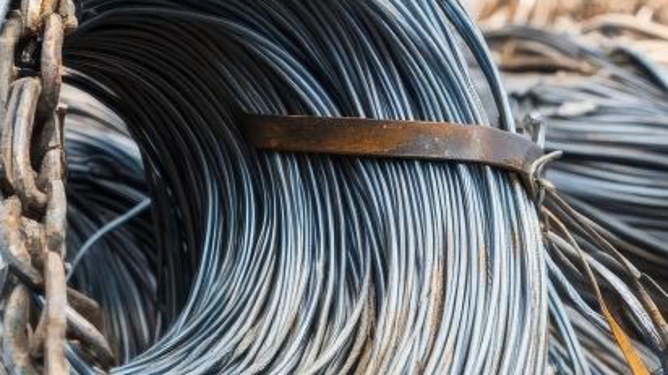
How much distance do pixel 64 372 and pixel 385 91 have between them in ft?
2.30

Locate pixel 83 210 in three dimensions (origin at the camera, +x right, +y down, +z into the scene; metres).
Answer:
(-0.37, 0.03, 1.84)

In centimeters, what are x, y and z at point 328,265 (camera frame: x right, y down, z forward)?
(-1, 9, 150)

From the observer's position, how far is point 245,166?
1.59 metres

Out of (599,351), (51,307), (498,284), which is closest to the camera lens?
(51,307)

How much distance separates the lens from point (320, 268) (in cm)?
150

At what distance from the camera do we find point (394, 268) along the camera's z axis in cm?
142

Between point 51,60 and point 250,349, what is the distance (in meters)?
0.52

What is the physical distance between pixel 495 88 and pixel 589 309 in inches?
15.2

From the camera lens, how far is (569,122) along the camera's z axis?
2.15m

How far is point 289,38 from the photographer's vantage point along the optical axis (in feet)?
4.77

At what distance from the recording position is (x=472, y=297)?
1364 millimetres

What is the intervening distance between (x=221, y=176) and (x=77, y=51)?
0.80ft

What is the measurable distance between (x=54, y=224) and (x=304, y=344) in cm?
56

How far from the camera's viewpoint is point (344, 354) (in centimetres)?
140

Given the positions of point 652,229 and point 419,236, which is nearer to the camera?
point 419,236

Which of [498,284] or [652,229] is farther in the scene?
[652,229]

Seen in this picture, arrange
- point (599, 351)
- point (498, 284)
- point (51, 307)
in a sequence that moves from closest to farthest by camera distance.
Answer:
point (51, 307) → point (498, 284) → point (599, 351)

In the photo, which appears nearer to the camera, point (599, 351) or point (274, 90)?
point (274, 90)

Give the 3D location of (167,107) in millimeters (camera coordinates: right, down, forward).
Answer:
(-219, -104, 1630)

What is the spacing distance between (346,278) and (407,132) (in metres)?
0.20

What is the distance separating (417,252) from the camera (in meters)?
1.41

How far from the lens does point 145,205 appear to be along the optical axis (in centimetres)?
181
